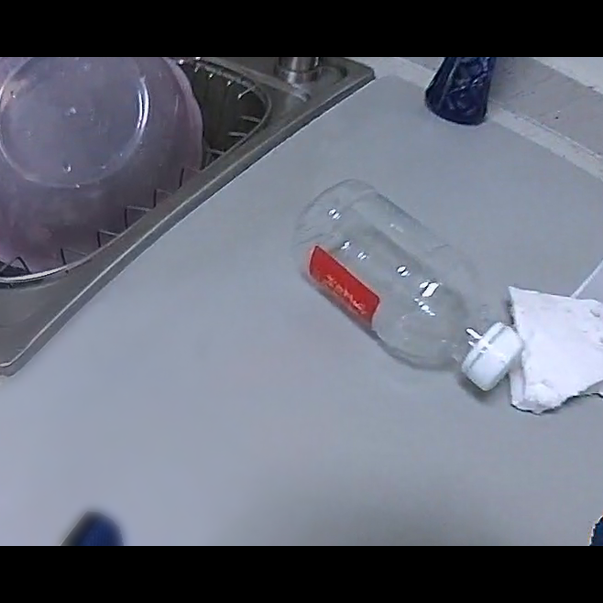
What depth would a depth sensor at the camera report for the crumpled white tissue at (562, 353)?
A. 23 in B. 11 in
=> B
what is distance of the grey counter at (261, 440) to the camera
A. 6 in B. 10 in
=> B
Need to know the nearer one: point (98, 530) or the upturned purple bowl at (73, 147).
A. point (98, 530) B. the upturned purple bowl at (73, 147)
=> A
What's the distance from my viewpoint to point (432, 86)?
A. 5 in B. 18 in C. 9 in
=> B
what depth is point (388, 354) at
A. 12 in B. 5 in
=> A
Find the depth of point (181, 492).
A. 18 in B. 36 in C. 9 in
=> C
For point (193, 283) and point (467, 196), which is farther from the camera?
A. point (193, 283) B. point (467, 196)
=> B
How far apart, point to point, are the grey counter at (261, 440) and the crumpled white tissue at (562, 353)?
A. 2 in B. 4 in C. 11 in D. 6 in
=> D
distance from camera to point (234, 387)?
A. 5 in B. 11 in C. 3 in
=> B
